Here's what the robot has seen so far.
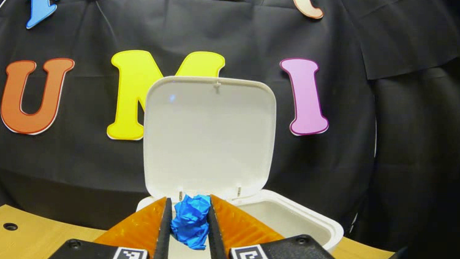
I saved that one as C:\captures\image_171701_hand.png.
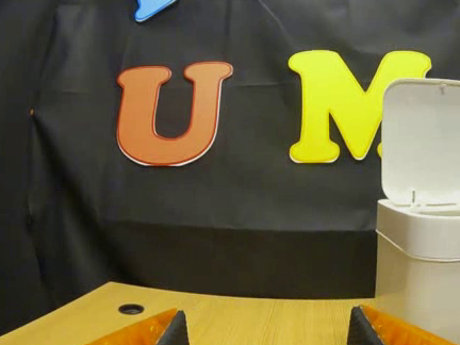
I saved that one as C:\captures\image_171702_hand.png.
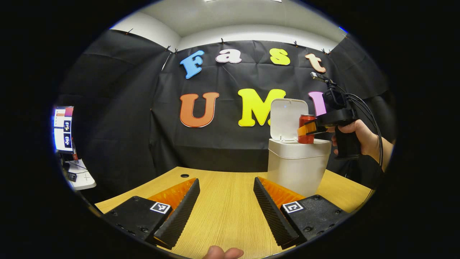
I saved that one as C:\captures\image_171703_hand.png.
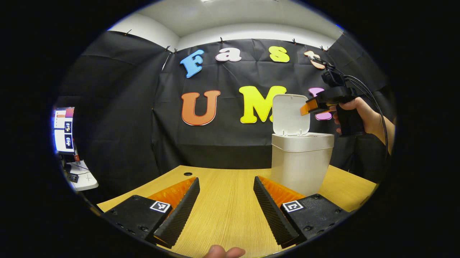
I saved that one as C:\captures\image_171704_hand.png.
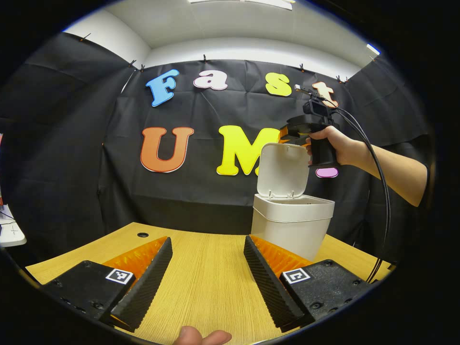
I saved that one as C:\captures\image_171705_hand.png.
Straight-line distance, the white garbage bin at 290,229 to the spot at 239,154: 54.2 cm.
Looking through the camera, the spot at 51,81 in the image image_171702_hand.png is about 79.8 cm away.
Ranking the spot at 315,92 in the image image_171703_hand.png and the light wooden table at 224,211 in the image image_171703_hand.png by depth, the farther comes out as the spot at 315,92 in the image image_171703_hand.png.
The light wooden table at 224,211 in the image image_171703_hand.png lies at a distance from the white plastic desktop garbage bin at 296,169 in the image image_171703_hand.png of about 27.3 cm.
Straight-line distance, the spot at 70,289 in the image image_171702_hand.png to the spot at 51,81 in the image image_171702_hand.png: 62.4 cm.
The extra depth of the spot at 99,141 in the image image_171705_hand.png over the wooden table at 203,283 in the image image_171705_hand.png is 30.6 cm.
